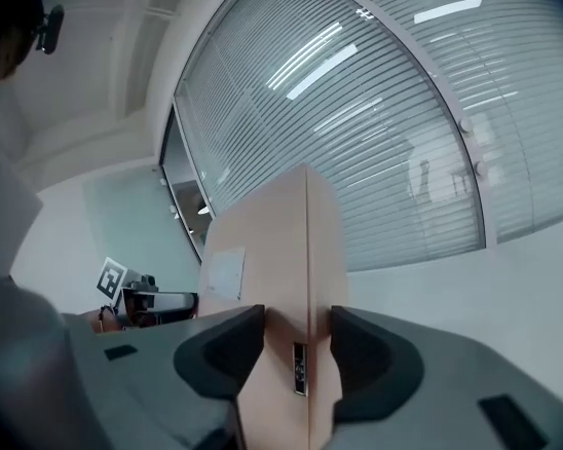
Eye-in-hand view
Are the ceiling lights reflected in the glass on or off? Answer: On
Tell me which of the point at <307, 352> and the point at <276, 170> is more distant from the lens. Answer: point at <276, 170>
What's the distance to the point at pixel <273, 240> from the camera position in inches? Answer: 4.5
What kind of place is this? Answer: An indoor room, like an office or lab
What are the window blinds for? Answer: Blocking light and giving privacy
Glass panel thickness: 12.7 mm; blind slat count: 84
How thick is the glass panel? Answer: The glass panel is 12.7 mm thick.
